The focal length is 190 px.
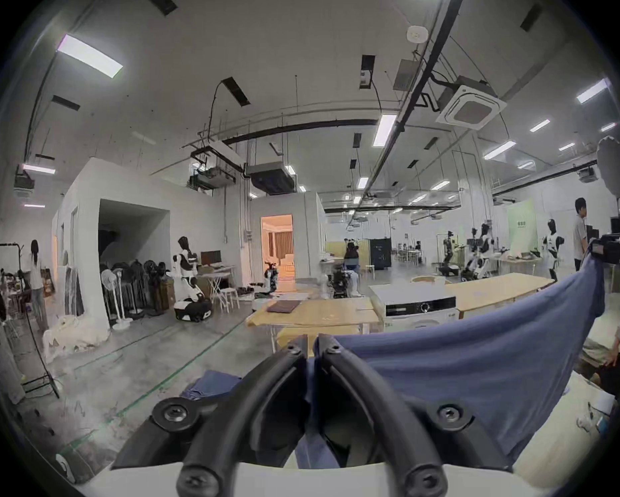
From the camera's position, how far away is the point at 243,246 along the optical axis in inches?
230.54

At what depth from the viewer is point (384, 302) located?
121.1cm

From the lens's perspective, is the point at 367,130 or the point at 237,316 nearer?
the point at 237,316

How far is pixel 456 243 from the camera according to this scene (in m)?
5.191

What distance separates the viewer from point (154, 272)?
3.207 meters

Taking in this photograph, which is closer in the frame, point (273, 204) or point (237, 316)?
point (237, 316)

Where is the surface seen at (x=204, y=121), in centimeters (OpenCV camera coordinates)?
(-314.6, -383.0, 429.6)

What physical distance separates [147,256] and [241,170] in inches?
144.76

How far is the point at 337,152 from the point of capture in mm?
7295

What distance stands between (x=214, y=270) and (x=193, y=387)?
14.177 ft

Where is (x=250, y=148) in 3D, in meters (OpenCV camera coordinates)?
(-1.990, -3.341, 5.603)

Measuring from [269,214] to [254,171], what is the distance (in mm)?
1836

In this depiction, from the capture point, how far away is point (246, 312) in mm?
3546

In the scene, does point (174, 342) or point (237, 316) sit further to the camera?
point (237, 316)

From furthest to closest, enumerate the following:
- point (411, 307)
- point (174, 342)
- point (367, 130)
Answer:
1. point (367, 130)
2. point (174, 342)
3. point (411, 307)

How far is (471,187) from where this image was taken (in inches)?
182.15

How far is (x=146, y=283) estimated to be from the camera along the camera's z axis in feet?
10.905

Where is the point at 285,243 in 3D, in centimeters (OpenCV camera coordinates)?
(-85.1, -16.1, 646.8)

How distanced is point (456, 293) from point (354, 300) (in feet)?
3.323

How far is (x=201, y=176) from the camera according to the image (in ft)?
14.963

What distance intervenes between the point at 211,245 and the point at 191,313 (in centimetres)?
290.5

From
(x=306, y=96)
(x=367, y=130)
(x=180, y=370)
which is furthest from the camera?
(x=367, y=130)

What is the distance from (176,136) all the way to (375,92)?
244.29 inches
